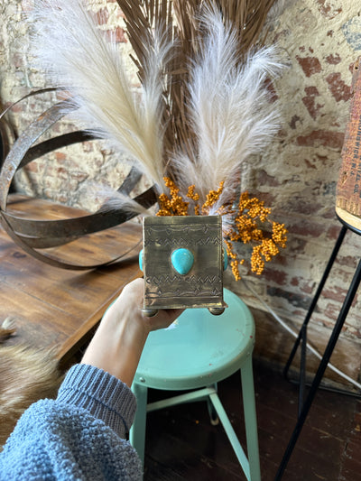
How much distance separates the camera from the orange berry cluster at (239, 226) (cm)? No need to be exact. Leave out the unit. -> 87
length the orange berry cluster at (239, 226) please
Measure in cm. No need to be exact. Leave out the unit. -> 29
